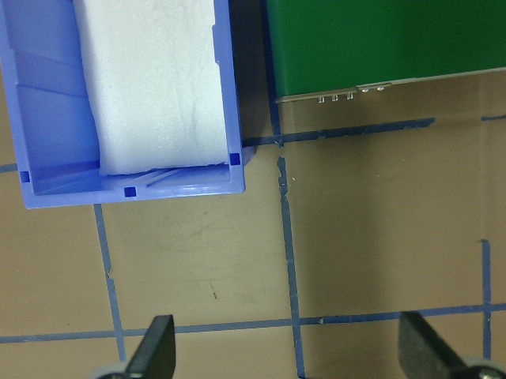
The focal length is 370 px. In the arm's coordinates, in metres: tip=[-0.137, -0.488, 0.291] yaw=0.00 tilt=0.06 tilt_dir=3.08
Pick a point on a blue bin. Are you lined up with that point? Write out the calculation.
Blue bin: at (50, 112)
Going straight down, the gripper lands at: (280, 210)
Gap right in the image ≈ -0.223 m
Gap up in the image ≈ 0.117 m
Image right, in the arm's axes = (cos(yaw), sin(yaw)) = (cos(0.00), sin(0.00)) = (1.000, 0.000)
Image up, in the arm's axes = (-sin(yaw), cos(yaw)) = (0.000, 1.000)
Move = gap right × image right + gap up × image up = -0.223 × (1.000, 0.000) + 0.117 × (0.000, 1.000) = (-0.223, 0.117) m
Goal = tip + move = (-0.137, -0.488) + (-0.223, 0.117) = (-0.360, -0.371) m
Length of the move = √((-0.223)² + 0.117²) = 0.252 m
Lined up (within 0.02 m)? 0.252 ≥ 0.02, so no
